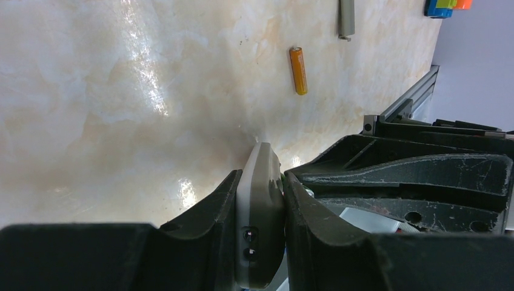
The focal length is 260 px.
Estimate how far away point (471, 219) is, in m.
0.149
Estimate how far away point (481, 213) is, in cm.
14.6
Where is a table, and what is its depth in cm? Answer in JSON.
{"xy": [121, 121], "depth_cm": 14.1}
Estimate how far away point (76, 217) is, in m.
0.139
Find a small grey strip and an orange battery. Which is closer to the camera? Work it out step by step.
Small grey strip: at (346, 18), depth ≈ 26.2 cm
Orange battery: at (297, 70), depth ≈ 23.1 cm
Comparison: 23.1 < 26.2
Answer: orange battery
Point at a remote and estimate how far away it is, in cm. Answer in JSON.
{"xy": [262, 230], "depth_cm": 10.4}
